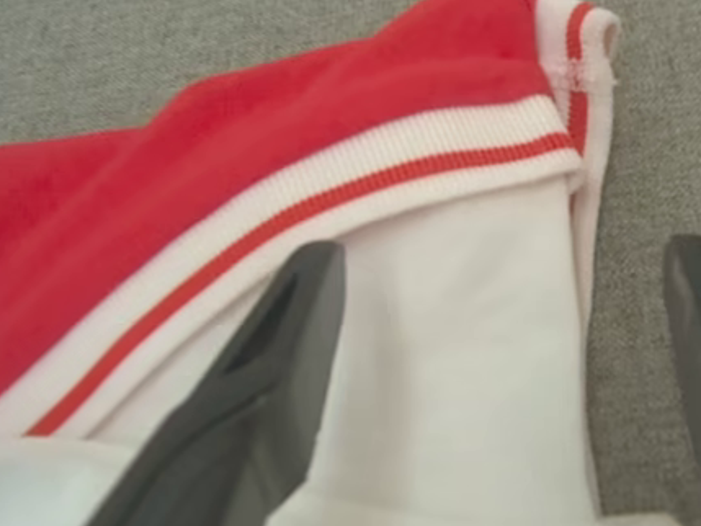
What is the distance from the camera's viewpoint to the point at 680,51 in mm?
131

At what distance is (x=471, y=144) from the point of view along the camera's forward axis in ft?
0.413

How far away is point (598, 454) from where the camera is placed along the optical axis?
108 mm

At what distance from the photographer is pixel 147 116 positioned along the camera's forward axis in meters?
0.165

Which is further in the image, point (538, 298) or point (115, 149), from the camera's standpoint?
point (115, 149)

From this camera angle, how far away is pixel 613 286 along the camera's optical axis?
0.384 feet

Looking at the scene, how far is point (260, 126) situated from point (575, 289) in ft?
0.203

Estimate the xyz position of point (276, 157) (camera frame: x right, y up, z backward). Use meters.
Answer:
(-0.012, 0.018, -0.137)

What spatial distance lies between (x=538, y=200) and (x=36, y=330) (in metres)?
0.082

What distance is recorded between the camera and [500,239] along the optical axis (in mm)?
122

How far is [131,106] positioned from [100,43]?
0.079 feet

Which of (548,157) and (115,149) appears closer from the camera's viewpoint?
(548,157)

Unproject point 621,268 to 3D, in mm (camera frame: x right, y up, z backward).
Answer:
(41, -1, -118)

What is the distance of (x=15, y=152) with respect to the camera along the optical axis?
0.165 metres

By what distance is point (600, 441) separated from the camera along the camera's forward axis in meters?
0.109

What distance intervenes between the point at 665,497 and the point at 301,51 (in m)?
0.106

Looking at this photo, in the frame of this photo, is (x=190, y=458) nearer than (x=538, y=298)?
Yes
